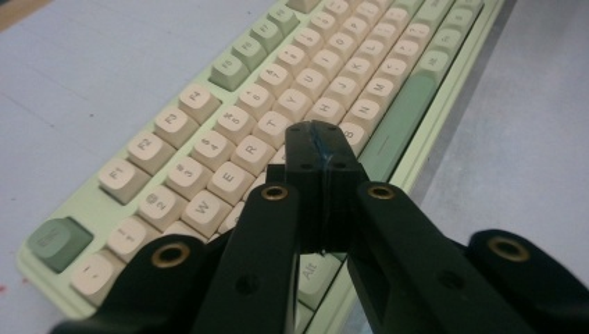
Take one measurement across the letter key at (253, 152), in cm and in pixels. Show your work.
Physical size ≈ 1.6 cm
Edges: (243, 167), (261, 141)
Apparent size = sqrt((261 - 243)^2 + (167 - 141)^2) = 32 px
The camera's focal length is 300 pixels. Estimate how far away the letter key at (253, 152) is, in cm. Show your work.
Depth = focal length * physical size / apparent size = 300 * 1.6 / 32 = 15.0 cm
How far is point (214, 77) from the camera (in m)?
0.180
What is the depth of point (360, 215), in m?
0.077
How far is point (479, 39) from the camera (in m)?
0.199
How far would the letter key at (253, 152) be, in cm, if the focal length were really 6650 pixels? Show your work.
Depth = focal length * physical size / apparent size = 6650 * 1.6 / 32 = 332.5 cm
